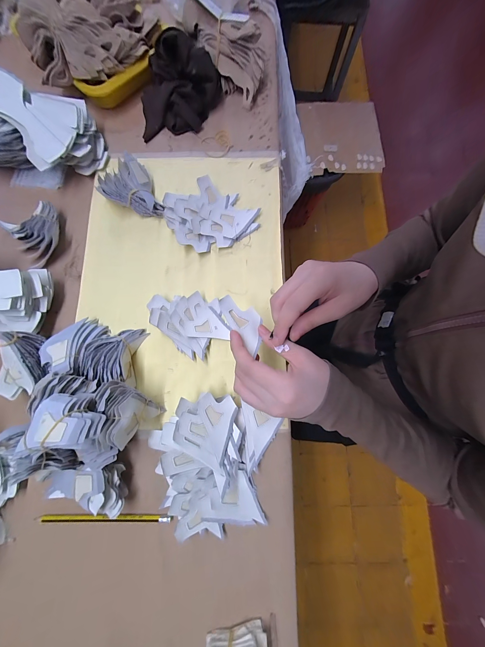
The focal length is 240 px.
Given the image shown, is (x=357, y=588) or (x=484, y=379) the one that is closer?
(x=484, y=379)

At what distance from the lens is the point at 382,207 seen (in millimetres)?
1178

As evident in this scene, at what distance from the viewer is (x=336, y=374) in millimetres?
237

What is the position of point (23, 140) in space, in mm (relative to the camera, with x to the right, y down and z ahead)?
(-320, -267, 348)

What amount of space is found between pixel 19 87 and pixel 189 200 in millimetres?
275

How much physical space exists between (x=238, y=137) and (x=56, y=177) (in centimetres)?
31.8

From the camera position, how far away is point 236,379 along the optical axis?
0.238m

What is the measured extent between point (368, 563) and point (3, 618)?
3.687ft

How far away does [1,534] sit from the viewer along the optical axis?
11.84 inches

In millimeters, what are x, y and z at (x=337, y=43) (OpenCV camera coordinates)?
(428, -1253, 1069)

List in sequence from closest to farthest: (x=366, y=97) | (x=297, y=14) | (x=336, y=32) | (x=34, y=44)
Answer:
(x=34, y=44), (x=297, y=14), (x=336, y=32), (x=366, y=97)

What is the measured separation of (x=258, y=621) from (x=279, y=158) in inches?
26.00

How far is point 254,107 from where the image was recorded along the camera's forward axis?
1.429 feet

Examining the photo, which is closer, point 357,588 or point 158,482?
point 158,482

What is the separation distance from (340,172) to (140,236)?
80.3 cm

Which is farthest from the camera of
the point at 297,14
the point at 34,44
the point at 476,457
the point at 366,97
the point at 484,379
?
the point at 366,97

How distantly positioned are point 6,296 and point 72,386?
5.89 inches

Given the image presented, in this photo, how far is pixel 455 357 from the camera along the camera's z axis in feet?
0.716

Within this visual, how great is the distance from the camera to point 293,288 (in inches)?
9.52

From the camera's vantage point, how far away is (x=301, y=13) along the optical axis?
2.717 feet

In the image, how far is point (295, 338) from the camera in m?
0.248

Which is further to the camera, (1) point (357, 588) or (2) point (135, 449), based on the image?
(1) point (357, 588)

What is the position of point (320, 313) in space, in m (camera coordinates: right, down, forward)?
(0.080, -0.010, 0.244)
